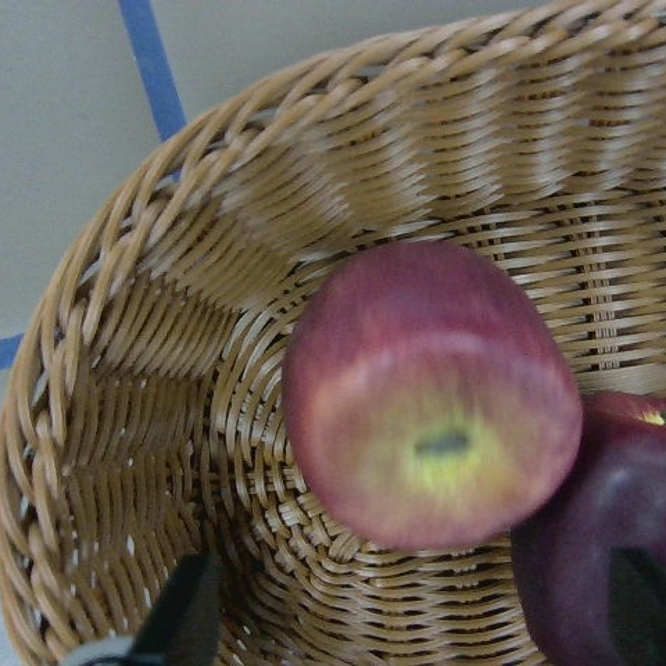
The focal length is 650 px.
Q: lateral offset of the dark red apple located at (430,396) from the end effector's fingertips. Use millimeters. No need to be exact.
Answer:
5 mm right, approximately.
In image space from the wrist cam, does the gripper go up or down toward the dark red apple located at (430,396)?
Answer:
Move up in the image.
